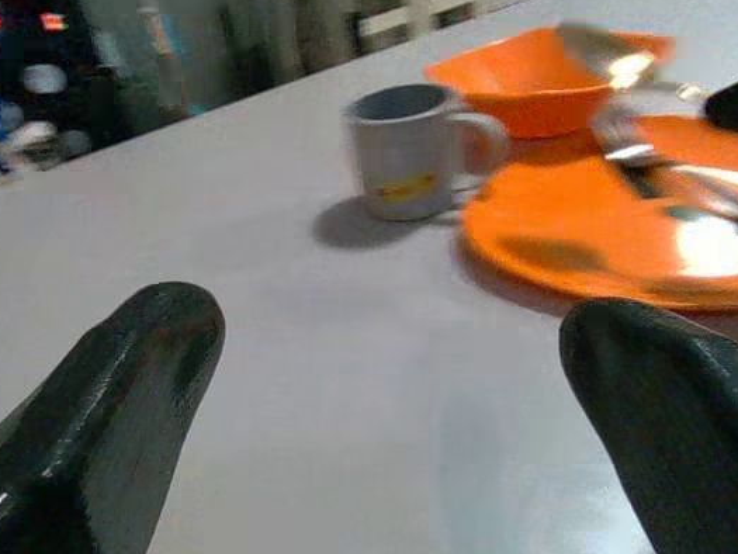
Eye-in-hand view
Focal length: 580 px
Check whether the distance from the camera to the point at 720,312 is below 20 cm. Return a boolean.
false
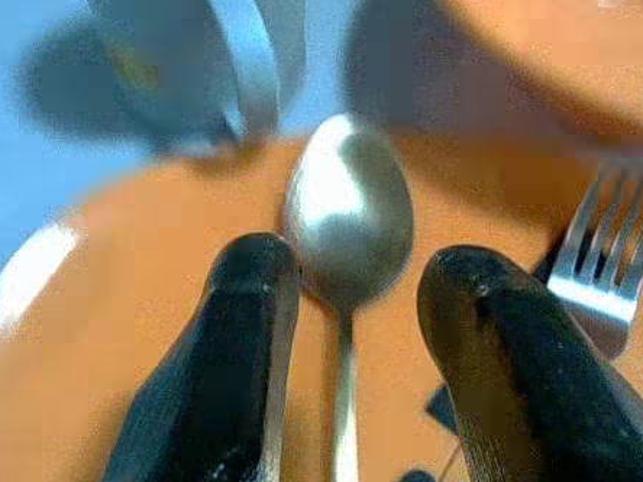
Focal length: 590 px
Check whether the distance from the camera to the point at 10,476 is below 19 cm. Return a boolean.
true
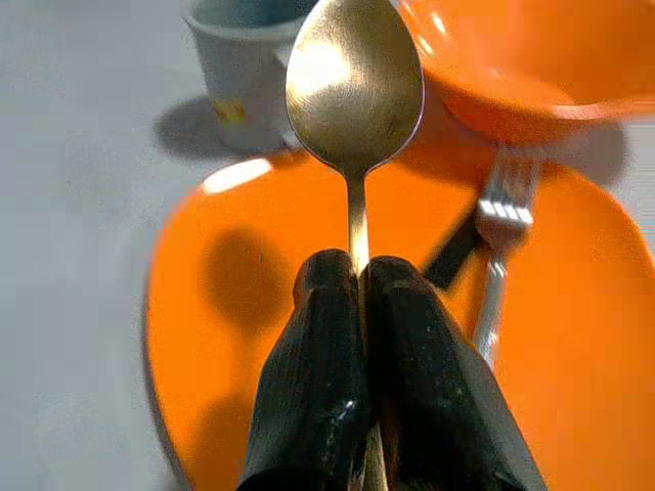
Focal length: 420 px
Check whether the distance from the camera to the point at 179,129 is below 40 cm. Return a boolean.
true
